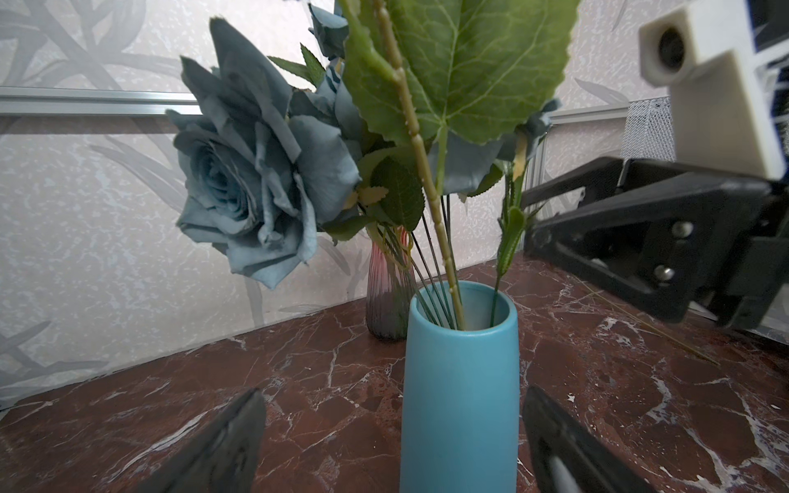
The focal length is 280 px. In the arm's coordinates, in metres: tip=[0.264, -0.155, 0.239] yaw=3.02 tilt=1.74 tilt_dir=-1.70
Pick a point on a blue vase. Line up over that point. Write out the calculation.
Blue vase: pixel (459, 384)
Spot straight below the gripper: below the picture
Offset right in the picture: about 0.037 m
Offset up in the picture: about 0.055 m
Picture right, in the arm's axes = (cos(yaw), sin(yaw)) = (cos(3.02), sin(3.02)) = (-0.993, 0.121)
Picture up, in the arm's axes = (-sin(yaw), cos(yaw)) = (-0.121, -0.993)
Move = offset right * picture right + offset up * picture up = 0.037 * (-0.993, 0.121) + 0.055 * (-0.121, -0.993) = (-0.043, -0.050) m
New position = tip + move = (0.264, -0.155) + (-0.043, -0.050) = (0.221, -0.205) m
Length of the move = sqrt((-0.043)^2 + (-0.050)^2) = 0.066 m
Lined up before moving (within 0.02 m)? 0.066 >= 0.02, so no
